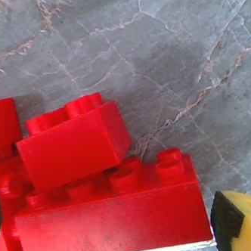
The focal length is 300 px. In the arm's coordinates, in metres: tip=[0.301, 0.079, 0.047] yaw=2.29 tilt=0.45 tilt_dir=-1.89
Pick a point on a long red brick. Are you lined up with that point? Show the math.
Long red brick: at (112, 221)
Going straight down, the gripper lands at: (106, 203)
Offset right in the image: about 0.002 m
Offset up in the image: about -0.006 m
Image right, in the arm's axes = (cos(yaw), sin(yaw)) = (cos(2.29), sin(2.29)) = (-0.659, 0.752)
Image up, in the arm's axes = (-sin(yaw), cos(yaw)) = (-0.752, -0.659)
Move = offset right * image right + offset up * image up = 0.002 * (-0.659, 0.752) + (-0.006) * (-0.752, -0.659) = (0.003, 0.005) m
New position = tip + move = (0.301, 0.079) + (0.003, 0.005) = (0.304, 0.084) m
Distance to move = sqrt(0.003^2 + 0.005^2) = 0.006 m
Lined up (within 0.02 m)? 0.006 < 0.02, so yes
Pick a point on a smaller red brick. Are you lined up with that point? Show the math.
Smaller red brick: at (76, 145)
Going straight down, the gripper lands at: (106, 203)
Offset right in the image: about -0.010 m
Offset up in the image: about 0.018 m
Image right, in the arm's axes = (cos(yaw), sin(yaw)) = (cos(2.29), sin(2.29)) = (-0.659, 0.752)
Image up, in the arm's axes = (-sin(yaw), cos(yaw)) = (-0.752, -0.659)
Move = offset right * image right + offset up * image up = -0.010 * (-0.659, 0.752) + 0.018 * (-0.752, -0.659) = (-0.007, -0.019) m
New position = tip + move = (0.301, 0.079) + (-0.007, -0.019) = (0.294, 0.060) m
Distance to move = sqrt((-0.007)^2 + (-0.019)^2) = 0.02025 m
Lined up (within 0.02 m)? 0.02025 >= 0.02, so no
